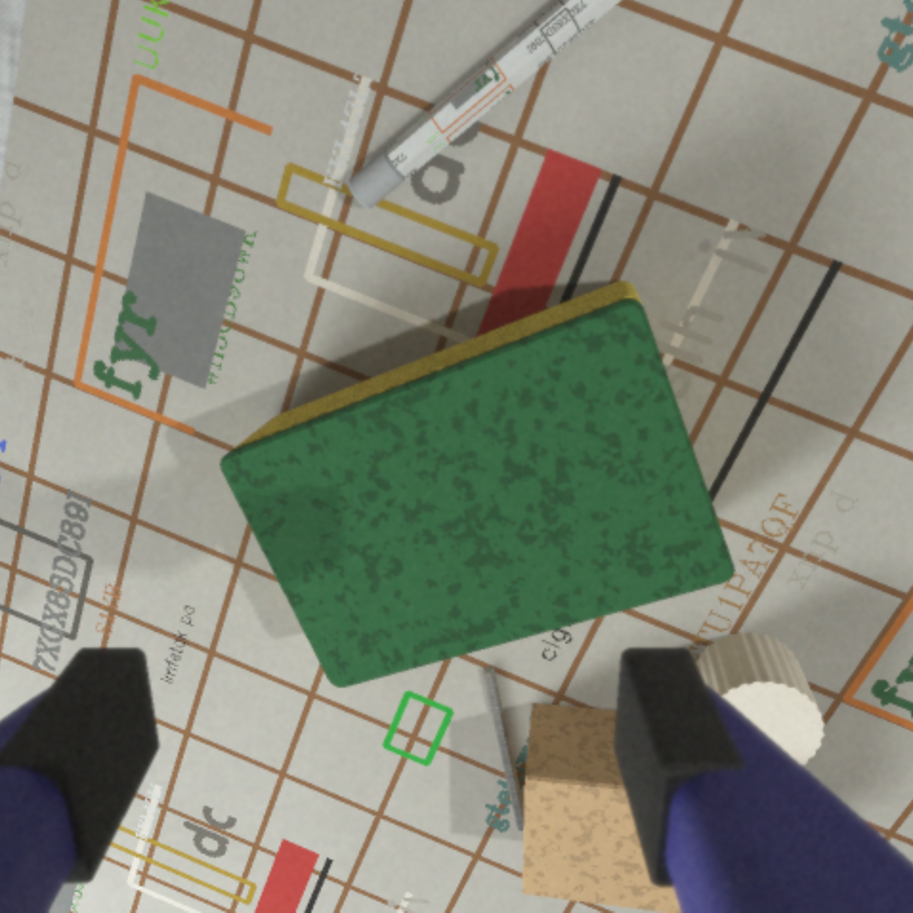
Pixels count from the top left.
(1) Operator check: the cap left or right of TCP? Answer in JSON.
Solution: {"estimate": "right"}
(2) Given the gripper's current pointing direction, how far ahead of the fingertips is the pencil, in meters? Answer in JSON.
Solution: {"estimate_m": 0.118}
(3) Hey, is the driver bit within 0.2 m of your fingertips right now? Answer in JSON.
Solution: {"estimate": true}
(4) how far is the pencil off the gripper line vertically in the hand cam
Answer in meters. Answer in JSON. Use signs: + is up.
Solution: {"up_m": 0.086}
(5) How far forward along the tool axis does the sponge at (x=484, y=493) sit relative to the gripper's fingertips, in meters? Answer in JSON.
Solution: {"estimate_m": 0.087}
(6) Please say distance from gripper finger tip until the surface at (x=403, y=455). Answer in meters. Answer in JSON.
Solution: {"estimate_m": 0.090}
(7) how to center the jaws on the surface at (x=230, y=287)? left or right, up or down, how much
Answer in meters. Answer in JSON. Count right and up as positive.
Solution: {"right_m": -0.054, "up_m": 0.038}
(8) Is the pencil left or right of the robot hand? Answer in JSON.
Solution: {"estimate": "right"}
